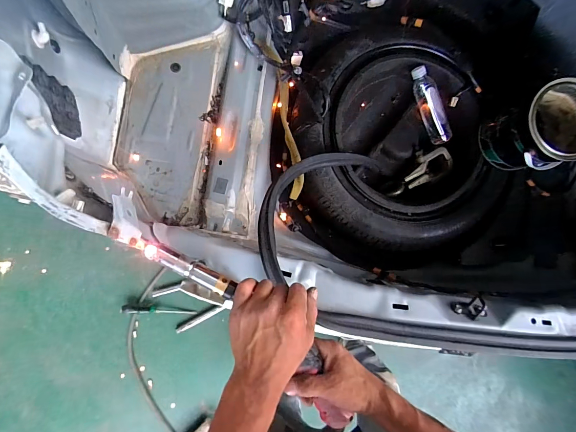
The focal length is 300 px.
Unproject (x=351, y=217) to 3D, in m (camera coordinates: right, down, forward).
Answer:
(0.150, 0.004, 0.706)

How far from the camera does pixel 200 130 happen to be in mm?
702

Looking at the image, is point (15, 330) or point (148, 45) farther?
point (15, 330)

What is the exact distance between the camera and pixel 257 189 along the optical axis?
0.716 meters

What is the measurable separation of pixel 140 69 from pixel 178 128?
0.541 feet

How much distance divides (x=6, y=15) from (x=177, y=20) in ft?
0.927

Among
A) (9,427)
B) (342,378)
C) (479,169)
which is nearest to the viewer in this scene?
(342,378)

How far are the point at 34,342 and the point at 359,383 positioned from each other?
4.285 feet

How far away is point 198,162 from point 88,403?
1.069 m

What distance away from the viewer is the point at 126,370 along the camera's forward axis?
114.2 centimetres

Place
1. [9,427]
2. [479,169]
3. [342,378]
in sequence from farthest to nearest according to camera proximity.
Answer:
[9,427]
[479,169]
[342,378]

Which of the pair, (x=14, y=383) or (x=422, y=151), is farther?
(x=14, y=383)

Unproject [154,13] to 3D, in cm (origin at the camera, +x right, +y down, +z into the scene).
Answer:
(-27.2, -41.3, 60.9)

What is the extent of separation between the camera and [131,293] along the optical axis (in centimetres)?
115.8

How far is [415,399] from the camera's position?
47.46 inches

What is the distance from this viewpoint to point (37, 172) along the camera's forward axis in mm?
289

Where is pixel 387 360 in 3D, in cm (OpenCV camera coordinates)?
(40.7, 58.9, 122.8)

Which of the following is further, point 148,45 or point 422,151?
point 422,151

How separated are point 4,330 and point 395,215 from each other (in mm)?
1437

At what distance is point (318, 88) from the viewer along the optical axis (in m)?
0.660

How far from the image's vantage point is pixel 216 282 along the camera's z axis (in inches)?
14.18

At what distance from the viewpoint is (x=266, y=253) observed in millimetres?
464

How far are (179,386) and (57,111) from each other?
3.456ft
